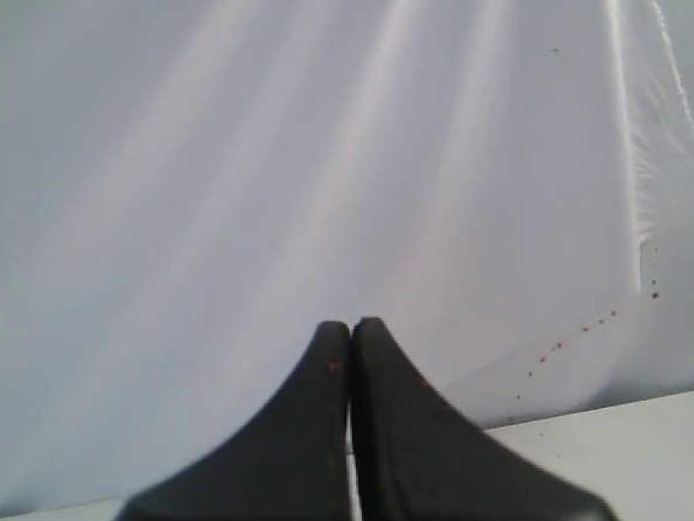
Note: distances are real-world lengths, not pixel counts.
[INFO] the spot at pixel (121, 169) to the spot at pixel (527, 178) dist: 42.8cm
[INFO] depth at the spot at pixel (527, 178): 64.6cm
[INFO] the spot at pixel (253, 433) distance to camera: 8.0cm
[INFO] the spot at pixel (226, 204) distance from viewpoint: 59.5cm
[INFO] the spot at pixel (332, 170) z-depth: 59.7cm
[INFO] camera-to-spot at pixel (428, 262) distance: 65.9cm
